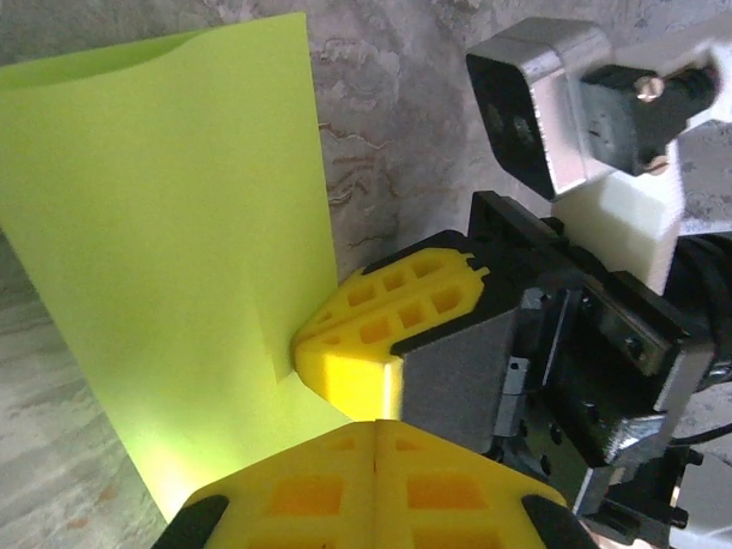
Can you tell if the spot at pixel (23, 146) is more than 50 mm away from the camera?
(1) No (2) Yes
(2) Yes

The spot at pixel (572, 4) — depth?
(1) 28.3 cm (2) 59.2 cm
(1) 28.3 cm

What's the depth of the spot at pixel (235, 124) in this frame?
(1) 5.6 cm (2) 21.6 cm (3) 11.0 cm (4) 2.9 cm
(3) 11.0 cm

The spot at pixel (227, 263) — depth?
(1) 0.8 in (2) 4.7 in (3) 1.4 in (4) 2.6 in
(2) 4.7 in

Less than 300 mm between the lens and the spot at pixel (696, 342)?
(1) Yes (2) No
(1) Yes

